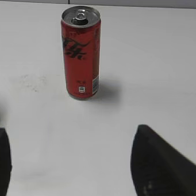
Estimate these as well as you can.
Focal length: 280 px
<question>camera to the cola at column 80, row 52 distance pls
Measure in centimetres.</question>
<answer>38.3 centimetres, roughly.</answer>
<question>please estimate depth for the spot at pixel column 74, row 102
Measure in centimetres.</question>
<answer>Depth: 44.9 centimetres.</answer>
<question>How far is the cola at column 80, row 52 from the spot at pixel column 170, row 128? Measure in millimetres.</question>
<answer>My estimate is 170 millimetres.</answer>
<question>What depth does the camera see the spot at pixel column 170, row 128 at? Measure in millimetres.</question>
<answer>It's roughly 418 millimetres from the lens.</answer>
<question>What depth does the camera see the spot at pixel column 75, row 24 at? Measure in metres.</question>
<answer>Depth: 0.360 metres.</answer>
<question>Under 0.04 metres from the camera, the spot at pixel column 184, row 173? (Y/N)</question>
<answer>N</answer>
